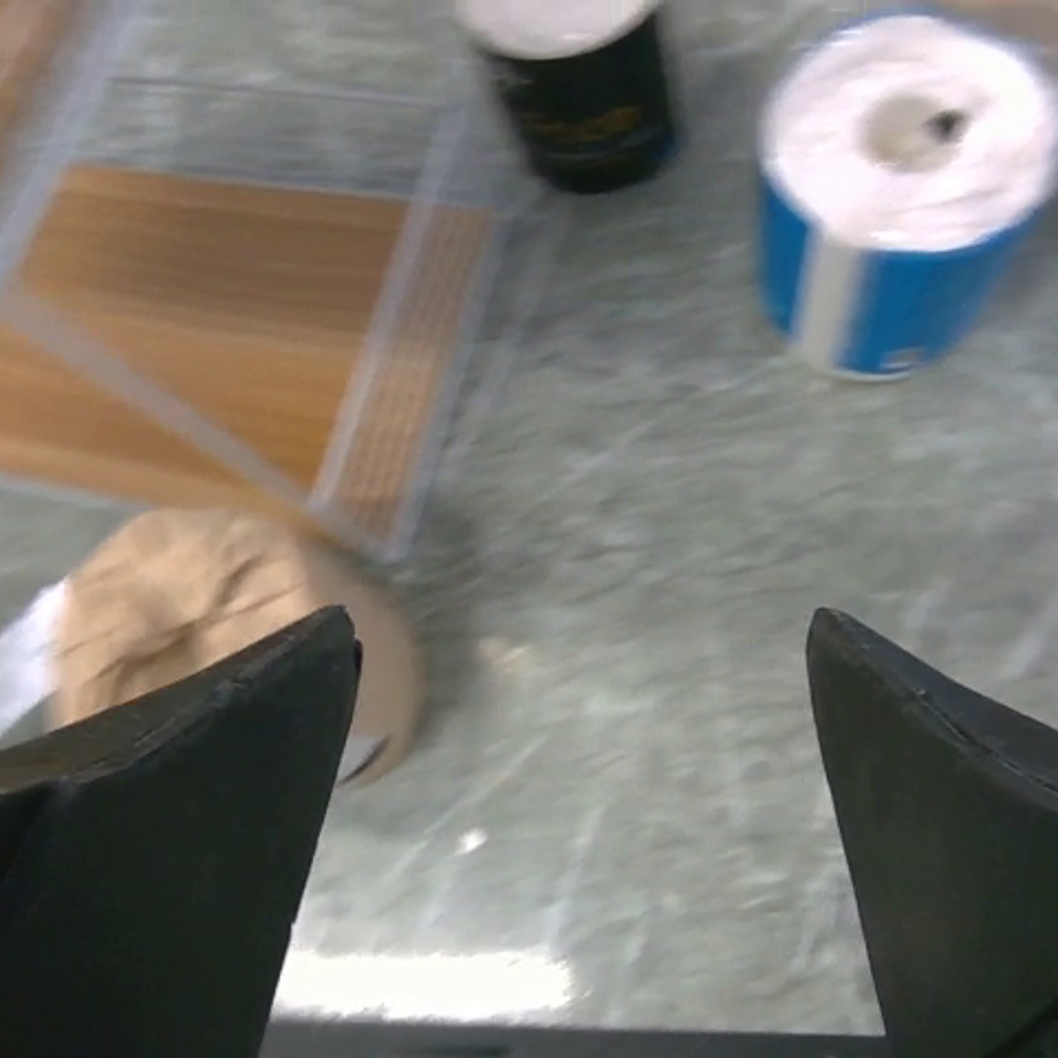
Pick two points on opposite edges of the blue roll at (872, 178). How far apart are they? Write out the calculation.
Physical size ≈ 11.4 cm
Endpoints: (765, 106), (1007, 268)
Size in the image = √((1007 - 765)² + (268 - 106)²) = 291 px
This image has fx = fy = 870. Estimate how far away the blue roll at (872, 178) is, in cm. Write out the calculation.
Depth = focal length · physical size / size in the image = 870 · 11.4 / 291 = 34.1 cm
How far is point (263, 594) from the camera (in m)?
0.301
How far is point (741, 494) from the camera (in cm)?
40.5
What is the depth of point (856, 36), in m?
0.340
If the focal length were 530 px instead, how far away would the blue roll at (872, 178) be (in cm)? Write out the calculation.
Depth = focal length · physical size / size in the image = 530 · 11.4 / 291 = 20.8 cm
